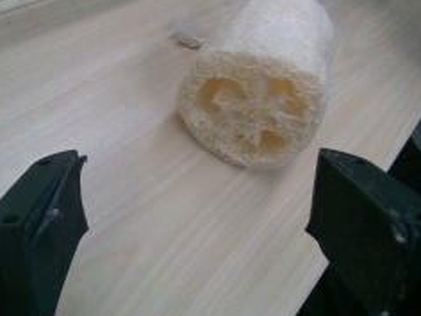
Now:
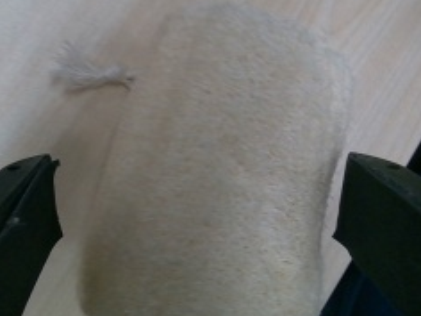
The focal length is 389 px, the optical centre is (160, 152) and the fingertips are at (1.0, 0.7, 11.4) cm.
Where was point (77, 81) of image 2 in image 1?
[184, 36]
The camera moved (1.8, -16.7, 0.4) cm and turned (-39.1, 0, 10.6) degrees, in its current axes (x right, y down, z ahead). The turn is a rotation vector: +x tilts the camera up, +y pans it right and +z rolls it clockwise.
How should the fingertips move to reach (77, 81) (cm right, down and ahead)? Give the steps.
In image 1: (184, 36)
Lens distortion: small
With the camera's turn undone = (184, 36) rotated by (39.1, 0, -10.6) degrees = (126, -422)
Disparity in y = -422 - 81 = -503 px
Pixels from centre = -422 - 152 = -574 px
Depth = (focal length * move down - pixels from centre * move ahead) / disparity = (389 * (-16.7) - (-574) * 0.4) / (-503) = (-6496.3 - (-229.6)) / (-503) = -6266.7 / (-503) = 12.5 cm
Right of the camera = (x - centre x) * depth / focal length = (77 - 160) * 12.5 / 389 = -2.7 cm
Down from the camera = (y - centre y) * depth / focal length = (81 - 152) * 12.5 / 389 = -2.3 cm
Offset = (right, down, depth) - fingertips = (-2.7, -2.3, 12.5) - (1.0, 0.7, 11.4) = (-3.7, -3.0, 1.1) cm
Is that point where the fingertips would close? no
